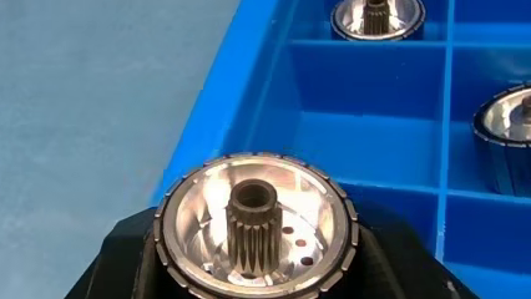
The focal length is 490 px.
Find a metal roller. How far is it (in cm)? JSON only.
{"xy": [257, 231], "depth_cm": 8.2}
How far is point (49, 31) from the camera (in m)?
0.334
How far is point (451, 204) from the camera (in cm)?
14.1
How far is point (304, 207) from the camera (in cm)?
9.1
